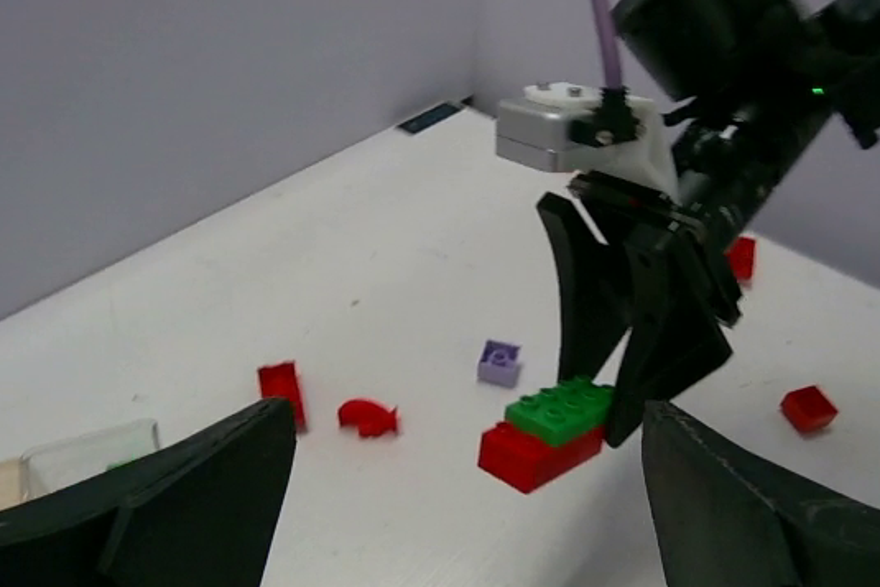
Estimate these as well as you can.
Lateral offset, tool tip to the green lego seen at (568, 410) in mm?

45 to the right

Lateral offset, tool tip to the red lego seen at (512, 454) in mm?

16 to the right

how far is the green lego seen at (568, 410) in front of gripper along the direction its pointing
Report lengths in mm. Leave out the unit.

97

